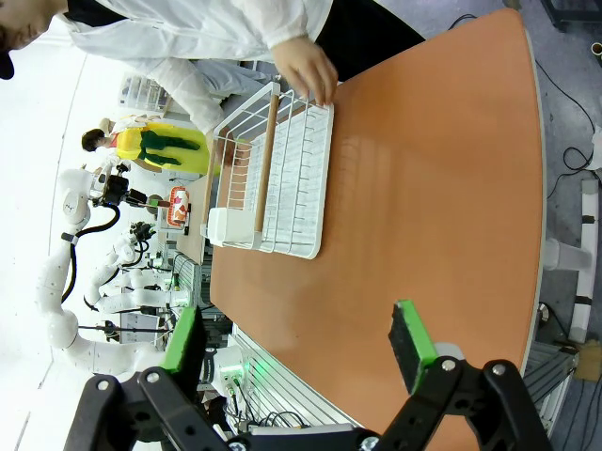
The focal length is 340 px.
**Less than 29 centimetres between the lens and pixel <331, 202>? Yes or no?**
No

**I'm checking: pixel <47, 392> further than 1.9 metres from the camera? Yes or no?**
Yes

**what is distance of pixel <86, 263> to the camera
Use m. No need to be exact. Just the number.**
3.34

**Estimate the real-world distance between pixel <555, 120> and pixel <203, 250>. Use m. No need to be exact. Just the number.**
2.33

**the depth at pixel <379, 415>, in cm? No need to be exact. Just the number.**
45

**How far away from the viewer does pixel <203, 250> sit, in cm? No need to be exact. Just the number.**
248

